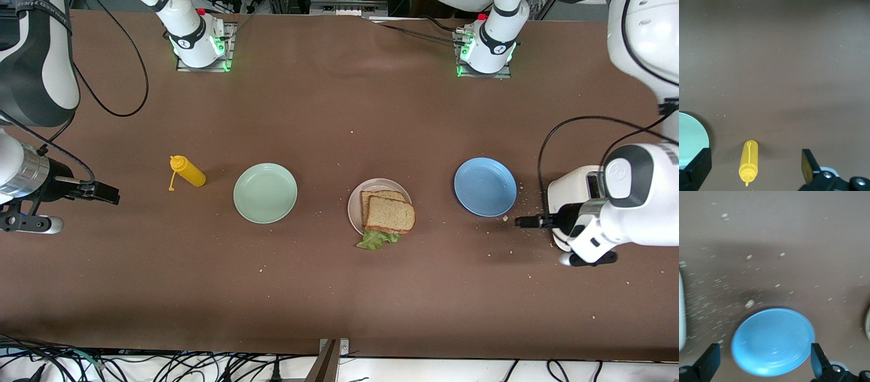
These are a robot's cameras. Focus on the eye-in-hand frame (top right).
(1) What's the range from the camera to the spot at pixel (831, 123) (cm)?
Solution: 52.1 centimeters
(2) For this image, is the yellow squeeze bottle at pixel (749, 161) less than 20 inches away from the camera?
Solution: yes
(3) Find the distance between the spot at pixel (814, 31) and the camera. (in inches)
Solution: 18.4 inches
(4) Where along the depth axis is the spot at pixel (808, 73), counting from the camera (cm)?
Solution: 48.7 centimeters
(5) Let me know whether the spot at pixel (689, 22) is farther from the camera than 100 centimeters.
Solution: no
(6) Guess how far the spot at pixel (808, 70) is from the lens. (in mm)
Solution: 485 millimeters
